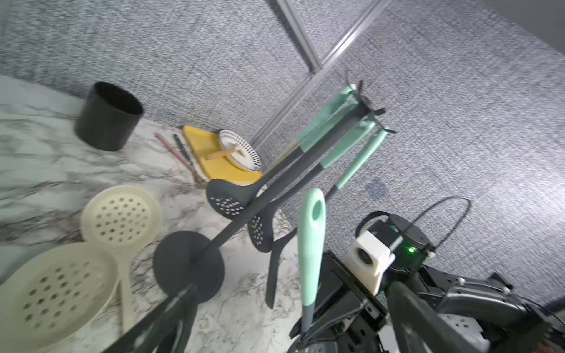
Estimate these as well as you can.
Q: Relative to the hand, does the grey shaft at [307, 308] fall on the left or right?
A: Right.
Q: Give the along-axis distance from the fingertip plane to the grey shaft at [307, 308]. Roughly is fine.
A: 5 centimetres.
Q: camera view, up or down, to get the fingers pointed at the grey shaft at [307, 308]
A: Down.
